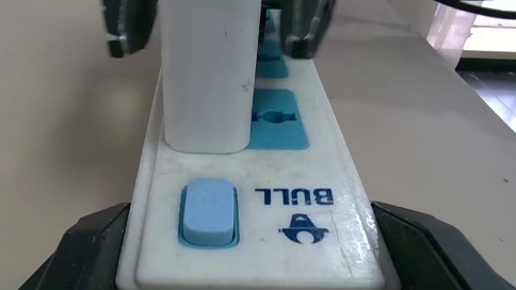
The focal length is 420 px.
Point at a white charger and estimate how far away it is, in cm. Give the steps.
Location: (211, 47)
Edge pixels: (160, 42), (257, 42)
Size in the image = 257 − 160 = 97 px
Real size ≈ 2.2 cm
Depth = focal length × real size / size in the image = 420 × 2.2 / 97 = 9.5 cm
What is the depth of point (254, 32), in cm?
9.2
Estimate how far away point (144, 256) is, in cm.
8.3
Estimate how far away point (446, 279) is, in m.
0.07
